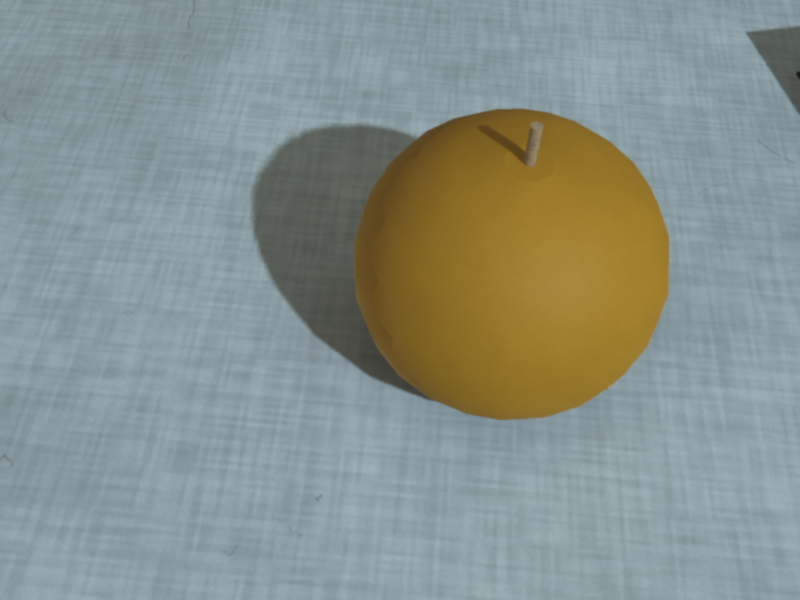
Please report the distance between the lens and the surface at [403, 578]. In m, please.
About 0.209 m.

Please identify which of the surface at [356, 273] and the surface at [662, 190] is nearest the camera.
Closer: the surface at [356, 273]

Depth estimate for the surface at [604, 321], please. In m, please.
The surface at [604, 321] sits about 0.190 m away.

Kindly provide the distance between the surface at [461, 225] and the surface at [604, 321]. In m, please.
0.035 m

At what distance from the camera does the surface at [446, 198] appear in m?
0.191 m.

